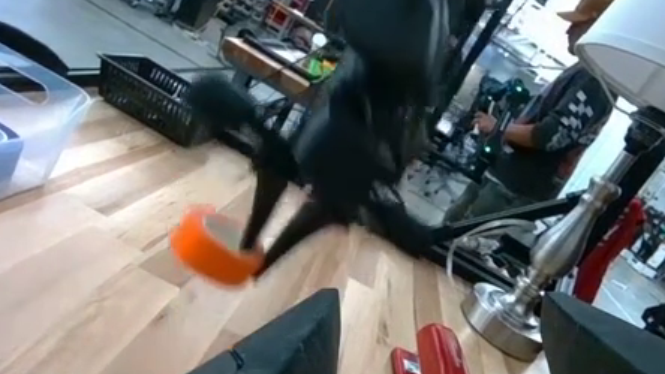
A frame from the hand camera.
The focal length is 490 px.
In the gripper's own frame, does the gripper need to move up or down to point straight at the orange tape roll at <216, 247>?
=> Down
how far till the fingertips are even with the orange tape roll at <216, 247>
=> 0.191 meters
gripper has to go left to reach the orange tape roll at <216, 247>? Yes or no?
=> Yes
